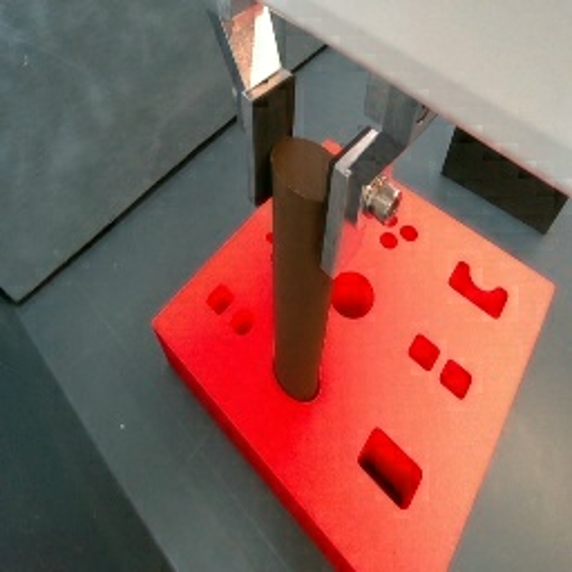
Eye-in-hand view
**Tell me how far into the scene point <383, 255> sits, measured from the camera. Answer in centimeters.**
Its depth is about 29.3 centimeters.

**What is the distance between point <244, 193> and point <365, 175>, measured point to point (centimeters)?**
Roughly 30.6 centimeters in a straight line.

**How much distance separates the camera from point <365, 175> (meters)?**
That's 0.113 meters.

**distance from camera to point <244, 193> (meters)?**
About 0.406 meters.

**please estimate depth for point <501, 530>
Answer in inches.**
Around 9.5 inches.

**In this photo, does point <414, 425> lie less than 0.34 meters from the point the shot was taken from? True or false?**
true

